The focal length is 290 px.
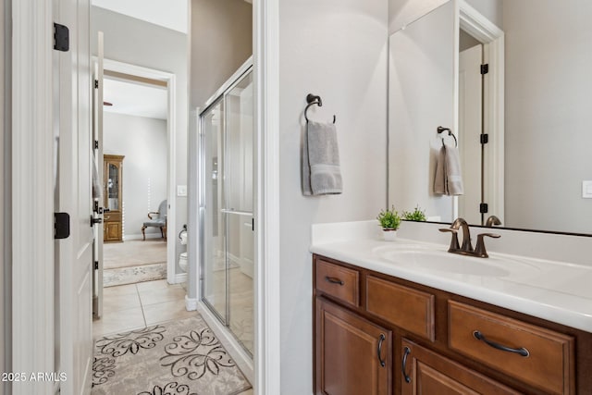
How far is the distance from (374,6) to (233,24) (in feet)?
5.06

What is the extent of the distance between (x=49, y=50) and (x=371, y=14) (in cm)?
156

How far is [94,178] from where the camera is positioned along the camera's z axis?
1.85 meters

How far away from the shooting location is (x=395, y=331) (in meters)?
1.05

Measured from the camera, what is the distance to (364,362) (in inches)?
45.2

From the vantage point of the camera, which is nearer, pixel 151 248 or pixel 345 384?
pixel 345 384

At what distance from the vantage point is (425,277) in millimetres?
917

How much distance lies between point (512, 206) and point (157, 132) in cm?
764

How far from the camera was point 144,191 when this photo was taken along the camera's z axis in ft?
23.4

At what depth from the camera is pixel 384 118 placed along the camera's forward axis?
5.74ft

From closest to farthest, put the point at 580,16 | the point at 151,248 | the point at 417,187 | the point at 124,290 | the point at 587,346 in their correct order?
the point at 587,346
the point at 580,16
the point at 417,187
the point at 124,290
the point at 151,248

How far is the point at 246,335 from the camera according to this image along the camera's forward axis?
1.95 m

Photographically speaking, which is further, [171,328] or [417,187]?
[171,328]

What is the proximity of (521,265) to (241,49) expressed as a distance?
270 cm

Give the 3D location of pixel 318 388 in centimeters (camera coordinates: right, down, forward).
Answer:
(11, 93, 141)

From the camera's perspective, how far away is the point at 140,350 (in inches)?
79.3

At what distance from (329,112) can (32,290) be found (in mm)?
1372

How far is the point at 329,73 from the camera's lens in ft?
4.99

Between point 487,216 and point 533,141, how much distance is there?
0.35m

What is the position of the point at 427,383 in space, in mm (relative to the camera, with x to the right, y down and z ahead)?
(426, 600, 934)

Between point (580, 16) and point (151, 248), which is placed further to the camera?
point (151, 248)

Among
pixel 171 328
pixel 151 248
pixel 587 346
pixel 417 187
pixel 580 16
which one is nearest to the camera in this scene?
pixel 587 346

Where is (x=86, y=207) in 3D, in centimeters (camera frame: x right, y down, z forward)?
(-98, 5, 135)
